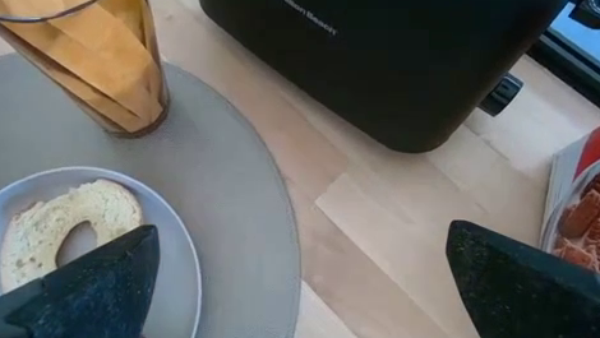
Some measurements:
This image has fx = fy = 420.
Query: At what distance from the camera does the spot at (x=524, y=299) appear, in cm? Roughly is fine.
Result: It's roughly 8 cm from the lens.
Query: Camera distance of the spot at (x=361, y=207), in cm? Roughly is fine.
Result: 33 cm.
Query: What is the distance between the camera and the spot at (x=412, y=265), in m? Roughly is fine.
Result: Depth: 0.32 m.
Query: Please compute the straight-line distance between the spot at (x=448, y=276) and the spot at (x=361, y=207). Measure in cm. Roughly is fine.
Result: Roughly 8 cm in a straight line.
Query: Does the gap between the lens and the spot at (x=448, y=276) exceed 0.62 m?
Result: No.
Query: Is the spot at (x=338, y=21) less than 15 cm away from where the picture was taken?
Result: No.
